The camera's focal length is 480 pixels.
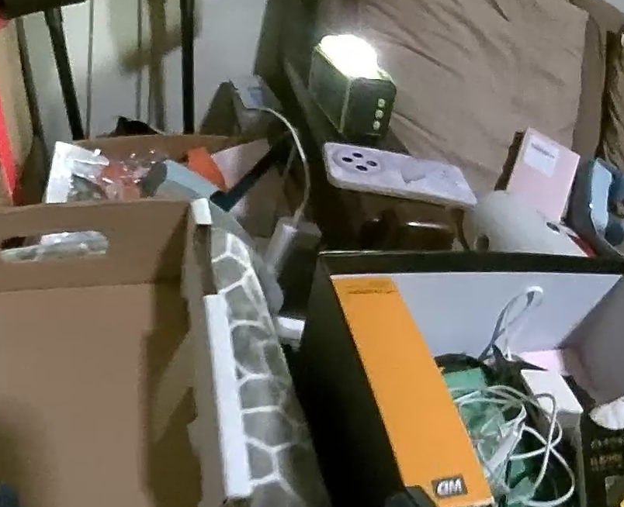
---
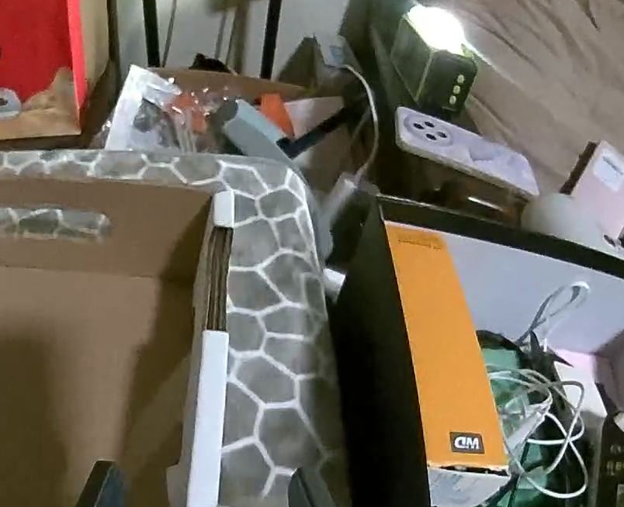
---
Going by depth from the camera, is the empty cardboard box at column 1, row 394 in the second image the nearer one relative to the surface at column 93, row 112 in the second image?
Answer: Yes.
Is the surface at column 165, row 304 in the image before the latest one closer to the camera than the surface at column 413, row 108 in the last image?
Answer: Yes.
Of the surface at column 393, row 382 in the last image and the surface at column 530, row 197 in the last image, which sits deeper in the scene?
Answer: surface at column 530, row 197 in the last image
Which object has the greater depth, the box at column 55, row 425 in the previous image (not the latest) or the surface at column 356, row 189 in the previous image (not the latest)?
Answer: surface at column 356, row 189 in the previous image (not the latest)
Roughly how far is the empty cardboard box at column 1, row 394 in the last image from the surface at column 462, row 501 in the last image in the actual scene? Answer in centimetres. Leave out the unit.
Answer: 20.4
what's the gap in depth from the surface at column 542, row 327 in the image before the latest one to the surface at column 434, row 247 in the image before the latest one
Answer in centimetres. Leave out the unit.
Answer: 8.4
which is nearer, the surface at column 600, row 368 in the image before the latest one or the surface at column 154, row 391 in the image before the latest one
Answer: surface at column 154, row 391 in the image before the latest one
